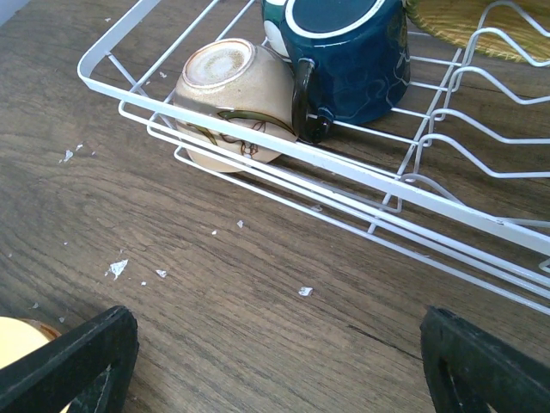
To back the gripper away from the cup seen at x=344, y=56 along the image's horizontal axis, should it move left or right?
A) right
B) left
B)
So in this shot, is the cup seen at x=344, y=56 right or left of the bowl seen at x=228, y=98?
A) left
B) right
B)
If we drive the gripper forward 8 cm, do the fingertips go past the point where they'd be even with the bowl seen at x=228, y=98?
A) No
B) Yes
A)
